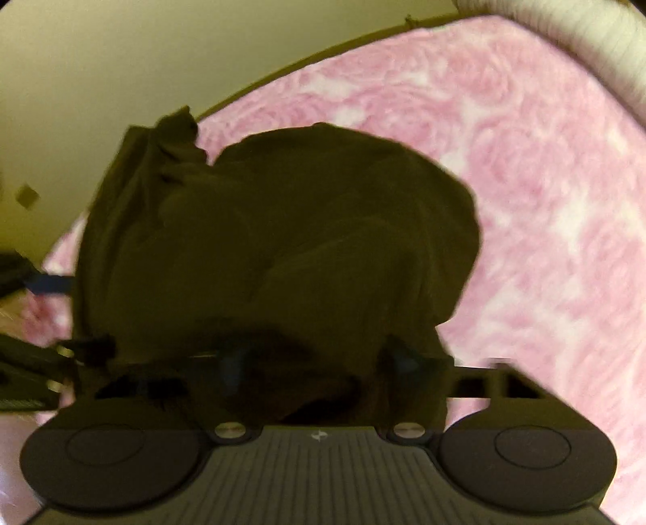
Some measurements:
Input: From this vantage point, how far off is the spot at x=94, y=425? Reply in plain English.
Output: Along the camera's viewing axis, the spot at x=94, y=425 is 1.9 in out.
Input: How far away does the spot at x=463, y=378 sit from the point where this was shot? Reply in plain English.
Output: The spot at x=463, y=378 lies at roughly 3.1 in from the camera.
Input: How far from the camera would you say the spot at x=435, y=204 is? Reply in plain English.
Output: The estimated depth of the spot at x=435, y=204 from the camera is 7.1 in.
